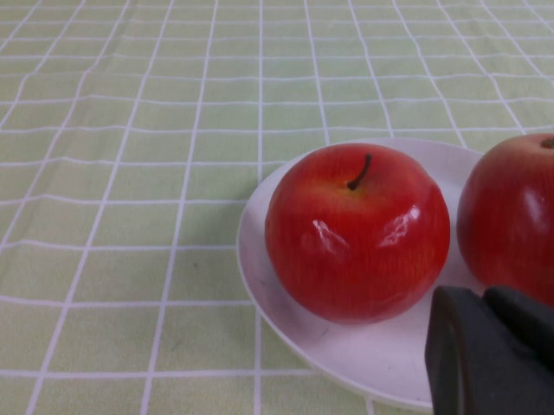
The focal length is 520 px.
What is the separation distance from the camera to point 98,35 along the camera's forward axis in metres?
0.509

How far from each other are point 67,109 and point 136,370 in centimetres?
24.7

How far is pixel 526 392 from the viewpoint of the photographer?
7.0 cm

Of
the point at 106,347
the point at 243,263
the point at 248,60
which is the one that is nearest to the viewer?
the point at 106,347

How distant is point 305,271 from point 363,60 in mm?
309

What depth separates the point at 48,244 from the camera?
0.299m

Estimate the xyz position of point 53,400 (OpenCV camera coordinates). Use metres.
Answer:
(-0.096, 0.081, 0.229)

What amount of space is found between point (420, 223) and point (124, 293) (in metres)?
0.154

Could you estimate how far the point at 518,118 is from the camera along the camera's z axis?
397 millimetres

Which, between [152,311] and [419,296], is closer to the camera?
[419,296]

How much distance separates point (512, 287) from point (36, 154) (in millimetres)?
308

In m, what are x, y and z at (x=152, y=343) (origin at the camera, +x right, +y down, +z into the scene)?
(-0.057, 0.061, 0.250)

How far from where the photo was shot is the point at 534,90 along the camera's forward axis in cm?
42.7

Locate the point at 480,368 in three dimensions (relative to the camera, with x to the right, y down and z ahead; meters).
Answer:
(0.030, 0.023, 0.077)

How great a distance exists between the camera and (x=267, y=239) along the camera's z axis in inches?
9.24

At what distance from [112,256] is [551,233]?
216 mm

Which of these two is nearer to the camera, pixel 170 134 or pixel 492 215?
pixel 492 215

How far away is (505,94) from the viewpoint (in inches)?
16.64

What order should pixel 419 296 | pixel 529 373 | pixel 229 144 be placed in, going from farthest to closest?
pixel 229 144, pixel 419 296, pixel 529 373

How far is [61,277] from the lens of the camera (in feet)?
0.921

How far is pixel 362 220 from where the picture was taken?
20.7 centimetres

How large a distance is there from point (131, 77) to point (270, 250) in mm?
277

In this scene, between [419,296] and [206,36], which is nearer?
[419,296]
